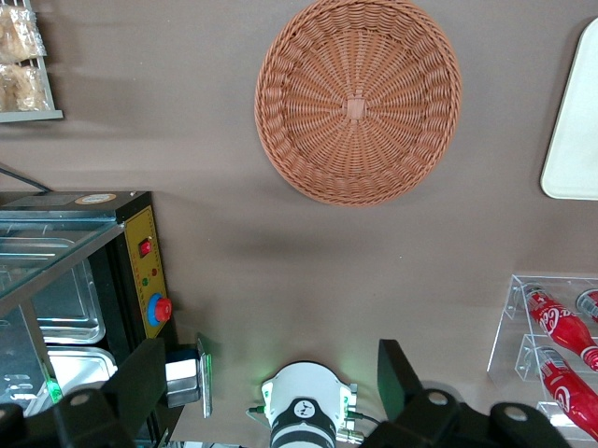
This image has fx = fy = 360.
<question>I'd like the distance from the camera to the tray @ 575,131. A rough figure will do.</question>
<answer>Approximately 0.56 meters.</answer>
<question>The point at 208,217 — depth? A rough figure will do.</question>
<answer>Approximately 0.65 meters.</answer>
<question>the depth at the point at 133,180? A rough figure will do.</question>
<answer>Approximately 0.64 meters.</answer>
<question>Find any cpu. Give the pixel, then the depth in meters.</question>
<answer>No cpu visible.</answer>
